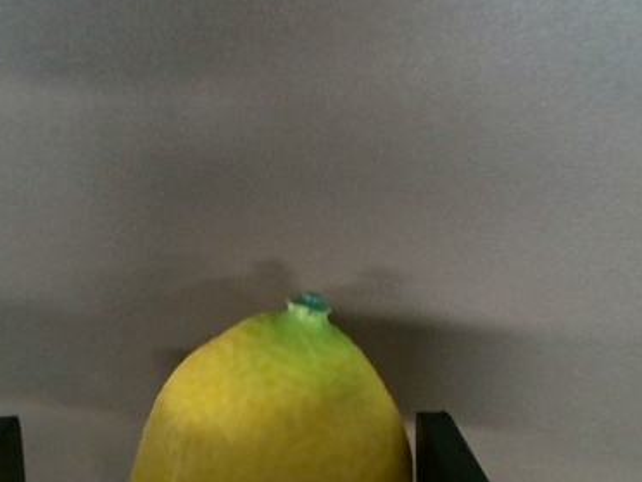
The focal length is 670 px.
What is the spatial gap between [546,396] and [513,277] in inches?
1.29

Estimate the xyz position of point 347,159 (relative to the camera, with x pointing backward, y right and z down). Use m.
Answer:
(-0.146, 0.006, -0.018)

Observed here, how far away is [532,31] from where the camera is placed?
13.2 centimetres

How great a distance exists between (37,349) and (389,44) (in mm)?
120

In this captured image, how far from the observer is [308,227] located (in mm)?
153

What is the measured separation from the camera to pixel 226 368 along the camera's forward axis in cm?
13.8

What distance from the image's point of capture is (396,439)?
0.14m

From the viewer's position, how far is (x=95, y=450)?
7.35 inches

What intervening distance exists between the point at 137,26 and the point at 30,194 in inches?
1.97

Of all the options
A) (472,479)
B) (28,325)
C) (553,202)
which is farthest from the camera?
(28,325)

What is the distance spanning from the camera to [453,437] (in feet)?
0.46

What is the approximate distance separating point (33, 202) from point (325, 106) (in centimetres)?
7.5

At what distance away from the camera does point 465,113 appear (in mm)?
139

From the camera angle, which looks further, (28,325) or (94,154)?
(28,325)

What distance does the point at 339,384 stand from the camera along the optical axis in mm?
138

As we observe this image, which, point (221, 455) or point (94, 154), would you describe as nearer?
point (221, 455)

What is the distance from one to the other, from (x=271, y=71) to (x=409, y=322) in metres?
0.07

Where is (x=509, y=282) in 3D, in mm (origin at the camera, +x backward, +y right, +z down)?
(-155, 42, 9)

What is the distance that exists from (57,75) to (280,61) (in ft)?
0.17

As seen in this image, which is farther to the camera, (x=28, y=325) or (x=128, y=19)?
(x=28, y=325)

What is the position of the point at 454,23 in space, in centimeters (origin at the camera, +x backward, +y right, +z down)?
(-13.2, 2.7, -4.3)

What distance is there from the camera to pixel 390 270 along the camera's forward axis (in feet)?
0.51

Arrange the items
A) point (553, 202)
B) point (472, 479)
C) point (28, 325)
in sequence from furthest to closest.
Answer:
point (28, 325) > point (553, 202) > point (472, 479)
